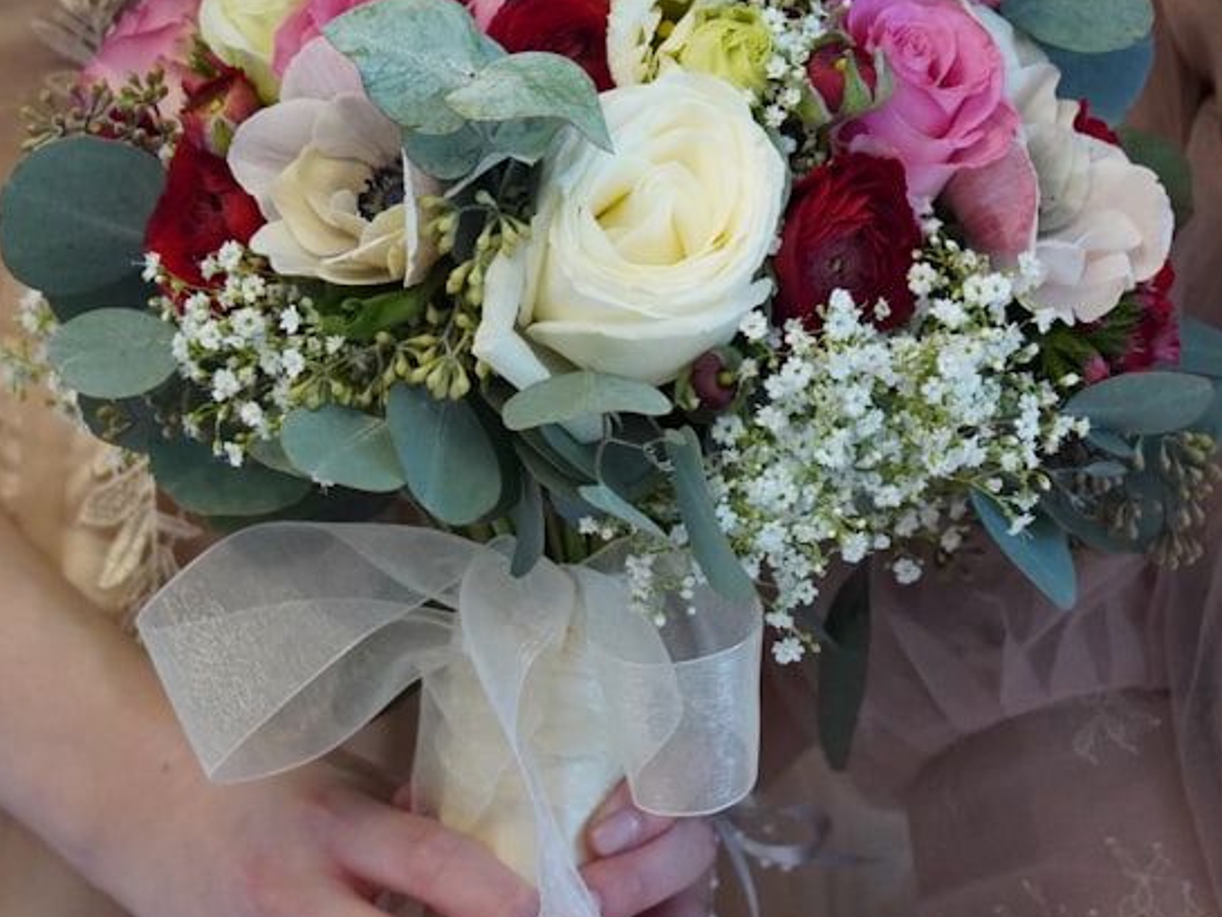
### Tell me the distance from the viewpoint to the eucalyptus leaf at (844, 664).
Maybe 0.771 m.

